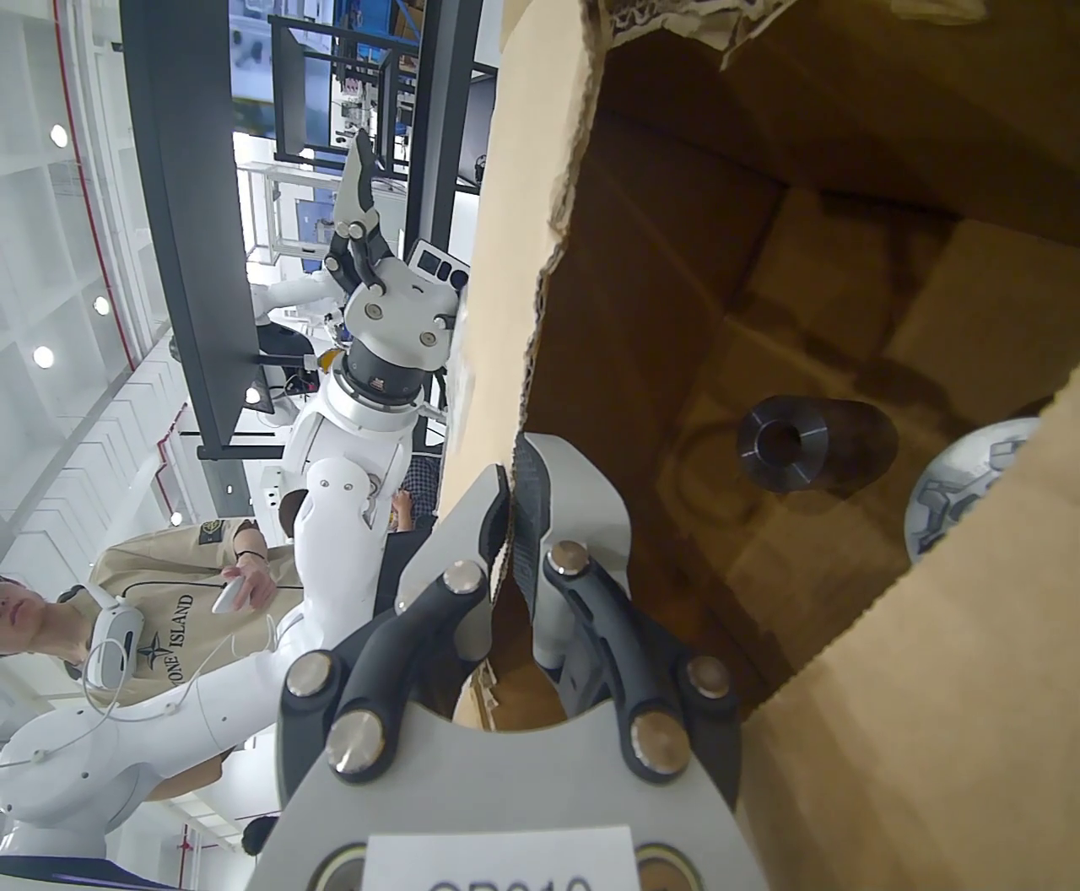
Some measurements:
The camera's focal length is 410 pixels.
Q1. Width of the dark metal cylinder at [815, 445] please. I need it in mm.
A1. 36 mm

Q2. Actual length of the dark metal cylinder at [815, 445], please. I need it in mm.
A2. 63 mm

